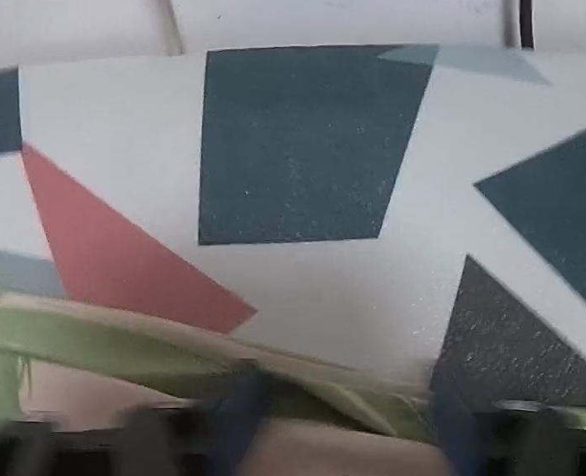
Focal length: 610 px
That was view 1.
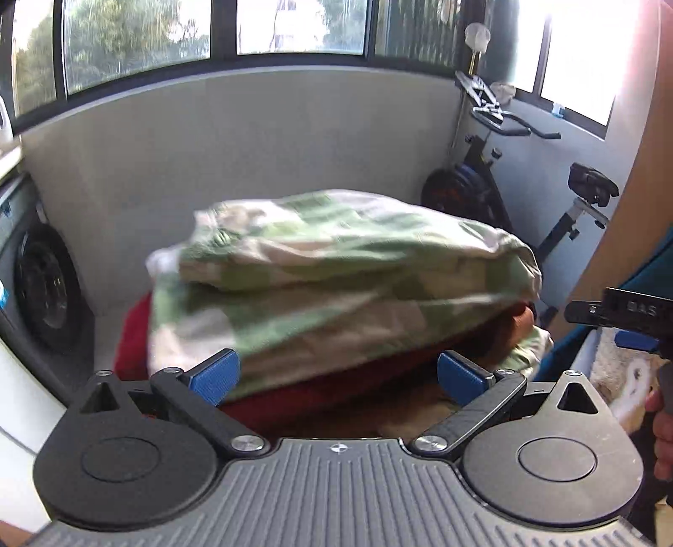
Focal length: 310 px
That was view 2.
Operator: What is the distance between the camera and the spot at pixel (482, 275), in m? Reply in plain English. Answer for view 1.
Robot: It's roughly 0.195 m from the lens.
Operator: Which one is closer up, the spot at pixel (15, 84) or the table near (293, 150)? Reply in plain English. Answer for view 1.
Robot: It looks like the table near (293, 150) is nearer.
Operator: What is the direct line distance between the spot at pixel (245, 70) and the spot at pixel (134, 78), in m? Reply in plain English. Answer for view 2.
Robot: They're about 0.458 m apart.
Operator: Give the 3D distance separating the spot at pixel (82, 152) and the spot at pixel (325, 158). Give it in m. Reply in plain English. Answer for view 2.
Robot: That's roughly 1.109 m.
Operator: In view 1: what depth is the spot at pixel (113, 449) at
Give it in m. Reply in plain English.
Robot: Its depth is about 0.084 m.
